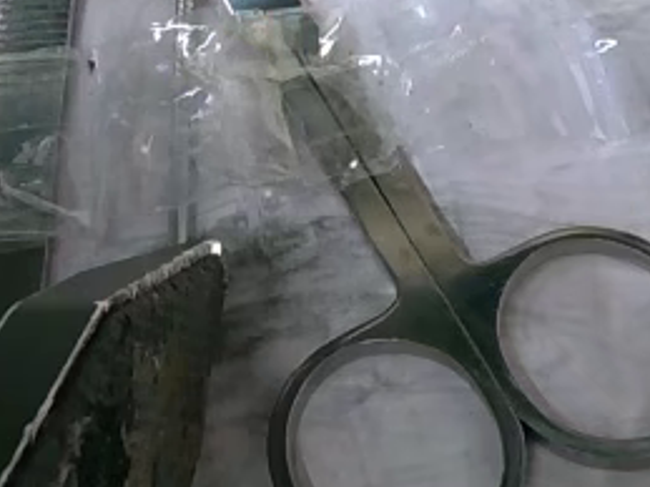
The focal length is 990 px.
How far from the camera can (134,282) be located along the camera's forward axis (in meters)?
0.086

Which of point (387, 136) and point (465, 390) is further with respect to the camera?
point (387, 136)

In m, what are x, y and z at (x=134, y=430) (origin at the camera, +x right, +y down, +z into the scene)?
(-0.015, 0.015, 0.081)

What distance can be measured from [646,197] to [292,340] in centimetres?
4.3

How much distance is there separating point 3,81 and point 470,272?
0.066 metres

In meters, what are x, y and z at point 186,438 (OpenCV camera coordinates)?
(-0.012, 0.018, 0.095)

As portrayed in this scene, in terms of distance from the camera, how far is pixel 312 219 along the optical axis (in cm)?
11.3

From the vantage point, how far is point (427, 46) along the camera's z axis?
0.126 meters

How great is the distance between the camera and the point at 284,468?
96mm

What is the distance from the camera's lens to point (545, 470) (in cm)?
9.3

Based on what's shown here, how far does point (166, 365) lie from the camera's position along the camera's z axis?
0.090 m

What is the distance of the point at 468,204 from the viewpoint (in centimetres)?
11.2

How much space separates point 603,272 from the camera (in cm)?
10.4

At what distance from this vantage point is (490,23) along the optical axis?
0.417 ft

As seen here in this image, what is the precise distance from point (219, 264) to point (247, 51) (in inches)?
1.40

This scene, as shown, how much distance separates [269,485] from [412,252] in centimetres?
2.9

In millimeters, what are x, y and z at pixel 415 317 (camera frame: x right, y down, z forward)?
(10, 8, 104)

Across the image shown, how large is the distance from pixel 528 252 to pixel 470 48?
0.032 m

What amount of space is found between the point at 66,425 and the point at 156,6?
0.082 metres
